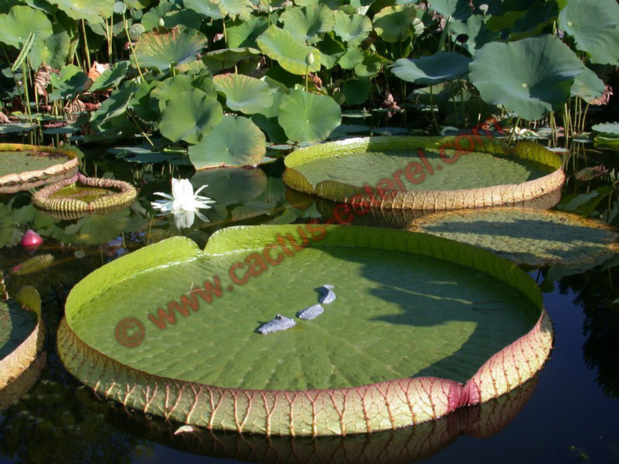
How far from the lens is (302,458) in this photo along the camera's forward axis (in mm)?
2225

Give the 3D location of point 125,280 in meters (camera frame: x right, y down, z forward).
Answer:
(-0.82, 0.22, 3.31)

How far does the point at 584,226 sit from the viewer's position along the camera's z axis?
4109mm

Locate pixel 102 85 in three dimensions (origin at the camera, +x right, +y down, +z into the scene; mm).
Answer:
(-1932, -1364, 6910)

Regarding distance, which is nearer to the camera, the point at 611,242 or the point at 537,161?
the point at 611,242

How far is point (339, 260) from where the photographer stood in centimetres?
349

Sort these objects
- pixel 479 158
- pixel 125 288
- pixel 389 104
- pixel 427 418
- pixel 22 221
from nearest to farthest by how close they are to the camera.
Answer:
pixel 427 418 → pixel 125 288 → pixel 22 221 → pixel 479 158 → pixel 389 104

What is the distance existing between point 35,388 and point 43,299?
0.80 m

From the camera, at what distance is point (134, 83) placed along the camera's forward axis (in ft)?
20.9

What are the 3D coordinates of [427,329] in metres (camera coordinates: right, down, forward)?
(0.44, 0.37, 2.78)

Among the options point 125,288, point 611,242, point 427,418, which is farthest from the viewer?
point 611,242

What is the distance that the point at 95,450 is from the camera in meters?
2.31

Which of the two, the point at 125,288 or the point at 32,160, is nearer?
the point at 125,288

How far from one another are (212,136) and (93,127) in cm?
192

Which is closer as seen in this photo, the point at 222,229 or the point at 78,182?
the point at 222,229

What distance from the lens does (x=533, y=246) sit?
3.80 meters

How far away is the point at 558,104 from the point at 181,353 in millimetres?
3605

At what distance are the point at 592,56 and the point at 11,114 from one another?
658 centimetres

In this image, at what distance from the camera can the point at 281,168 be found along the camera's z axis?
6152mm

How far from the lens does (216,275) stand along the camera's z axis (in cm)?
335

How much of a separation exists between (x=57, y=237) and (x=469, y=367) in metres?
2.78

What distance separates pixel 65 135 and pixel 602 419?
686 cm

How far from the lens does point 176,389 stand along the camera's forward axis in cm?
237
